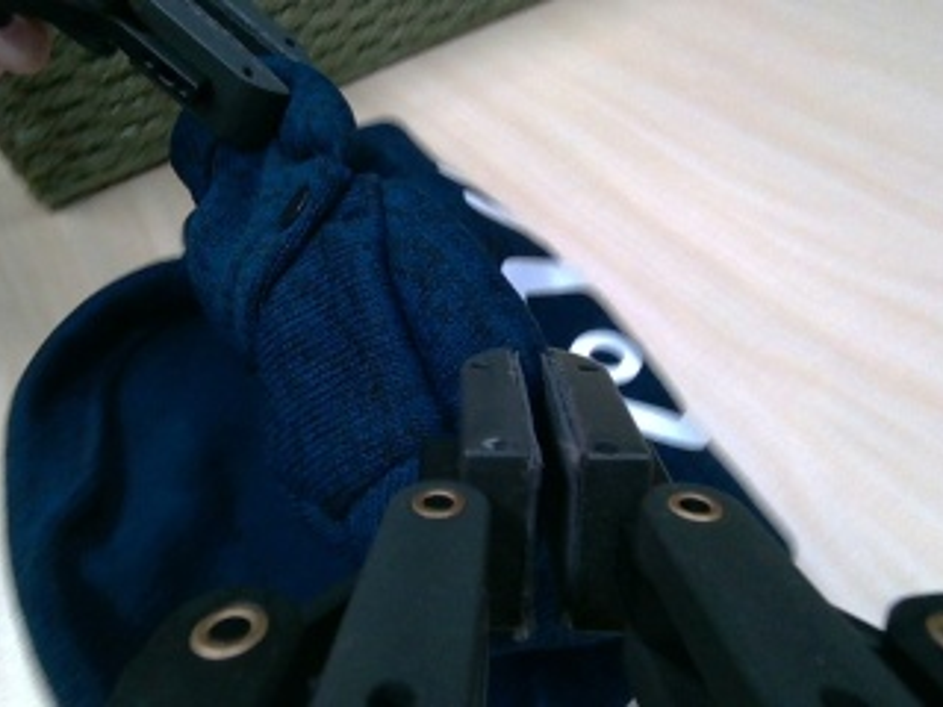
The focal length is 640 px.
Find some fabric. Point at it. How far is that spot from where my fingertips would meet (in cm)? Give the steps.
Where the fingertips would meet: pixel (515, 390), depth ≈ 11.2 cm
Fabric: pixel (237, 393), depth ≈ 21.8 cm
Ahead = object depth - fingertip depth = 21.8 - 11.2 = 10.6 cm
Right of the fingertips ≈ -8.6 cm
Down from the fingertips ≈ 0.7 cm
Distance = √(ahead² + right² + down²) = √(10.6² + (-8.6)² + 0.7²) = 13.7 cm
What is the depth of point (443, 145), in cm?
31.6
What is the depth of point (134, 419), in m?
0.213
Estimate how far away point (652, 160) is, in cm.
29.6
